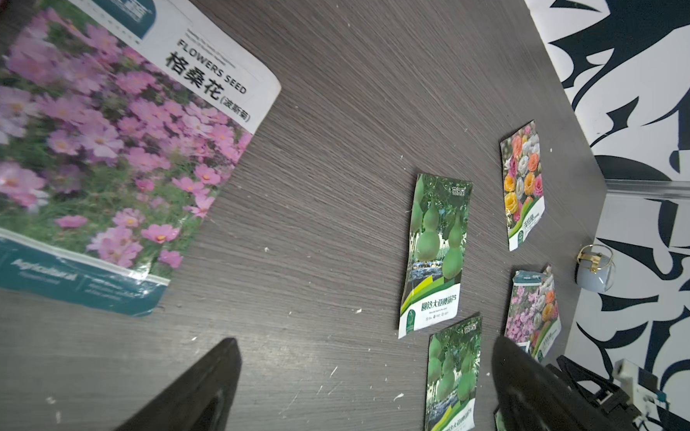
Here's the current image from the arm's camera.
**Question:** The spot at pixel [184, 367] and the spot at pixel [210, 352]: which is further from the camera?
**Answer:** The spot at pixel [184, 367], by depth.

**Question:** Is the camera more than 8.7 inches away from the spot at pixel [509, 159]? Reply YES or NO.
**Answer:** YES

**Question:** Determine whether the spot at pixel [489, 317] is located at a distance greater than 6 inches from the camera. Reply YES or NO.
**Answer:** YES

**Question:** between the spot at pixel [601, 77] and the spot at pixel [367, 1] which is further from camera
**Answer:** The farther one is the spot at pixel [601, 77].

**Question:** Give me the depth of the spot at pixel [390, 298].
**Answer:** Close to 10.9 inches.

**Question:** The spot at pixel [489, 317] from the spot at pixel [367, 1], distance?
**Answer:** Roughly 16.6 inches in a straight line.

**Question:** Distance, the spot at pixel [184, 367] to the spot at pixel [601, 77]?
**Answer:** My estimate is 27.9 inches.

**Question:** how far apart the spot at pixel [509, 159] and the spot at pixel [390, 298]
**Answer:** Straight line: 10.3 inches.

